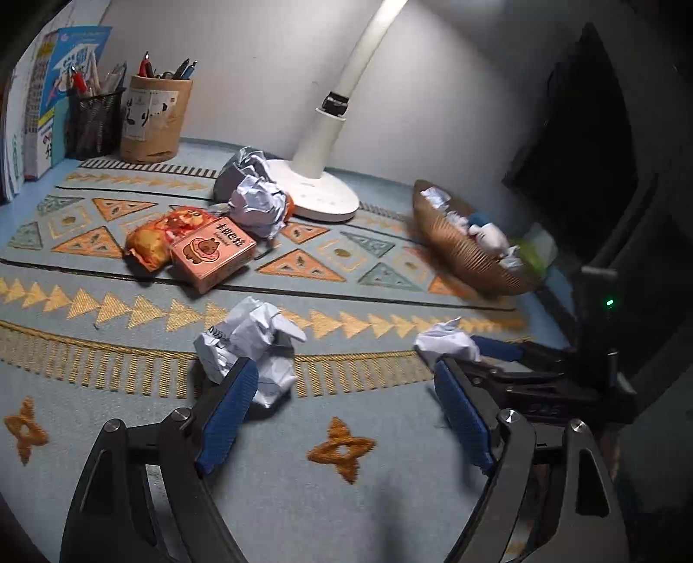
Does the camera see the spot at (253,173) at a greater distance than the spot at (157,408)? yes
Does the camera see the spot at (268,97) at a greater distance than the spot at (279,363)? yes
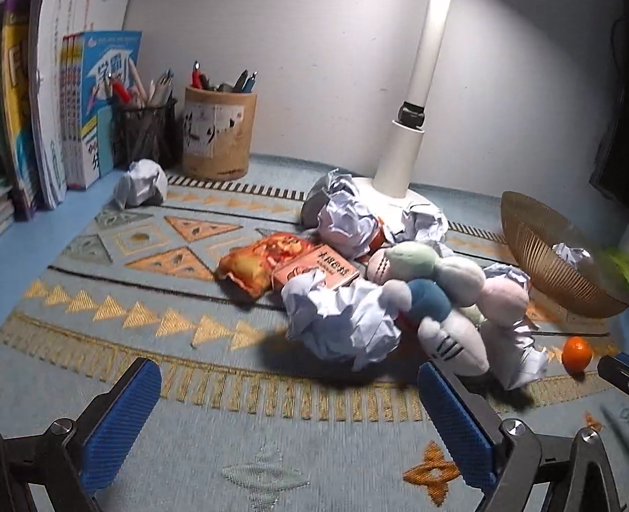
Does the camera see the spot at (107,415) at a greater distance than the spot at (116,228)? no
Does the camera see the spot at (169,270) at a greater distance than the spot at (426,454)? yes
